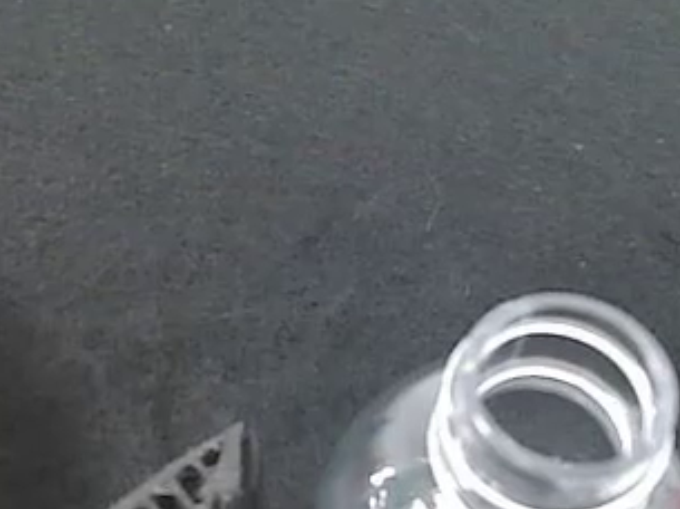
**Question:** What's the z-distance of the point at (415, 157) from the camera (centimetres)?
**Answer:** roughly 24.9 cm

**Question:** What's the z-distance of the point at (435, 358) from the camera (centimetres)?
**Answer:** roughly 21.2 cm

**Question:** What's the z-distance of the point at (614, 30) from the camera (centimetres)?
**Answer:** roughly 27.8 cm

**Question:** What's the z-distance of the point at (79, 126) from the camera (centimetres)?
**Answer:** roughly 25.7 cm

